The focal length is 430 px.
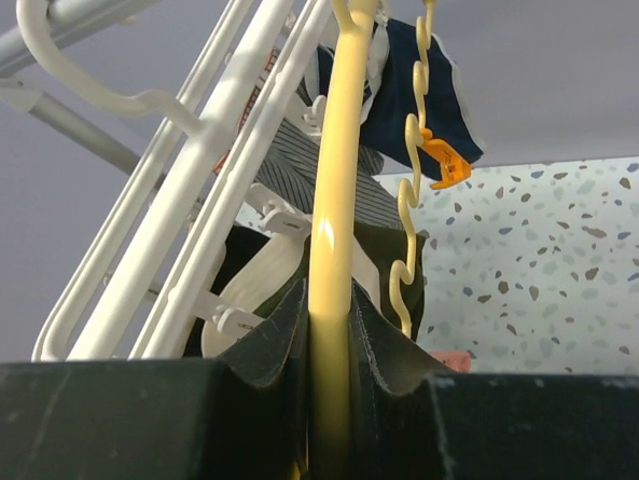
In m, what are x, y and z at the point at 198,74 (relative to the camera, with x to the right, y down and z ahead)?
(-0.094, -0.128, 0.330)

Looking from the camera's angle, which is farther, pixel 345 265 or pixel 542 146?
pixel 542 146

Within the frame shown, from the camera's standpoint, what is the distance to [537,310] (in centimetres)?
55.8

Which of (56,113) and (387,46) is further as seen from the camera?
(387,46)

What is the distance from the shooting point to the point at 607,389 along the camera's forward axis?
3.2cm

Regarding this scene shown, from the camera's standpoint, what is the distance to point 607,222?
55.6cm

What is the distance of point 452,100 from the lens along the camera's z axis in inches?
15.87

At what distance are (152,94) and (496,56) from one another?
1.379 feet

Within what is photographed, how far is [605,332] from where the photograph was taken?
1.660 feet

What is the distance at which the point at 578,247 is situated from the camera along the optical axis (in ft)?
1.846

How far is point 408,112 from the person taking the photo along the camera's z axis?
0.400 meters

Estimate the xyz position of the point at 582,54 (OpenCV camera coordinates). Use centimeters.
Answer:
(29.7, -20.9, 46.3)

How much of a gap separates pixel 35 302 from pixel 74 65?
69.3cm

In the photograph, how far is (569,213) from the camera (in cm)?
58.7

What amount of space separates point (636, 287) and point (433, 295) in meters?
0.258

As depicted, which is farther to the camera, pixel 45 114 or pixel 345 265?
pixel 45 114

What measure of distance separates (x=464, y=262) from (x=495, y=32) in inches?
12.54
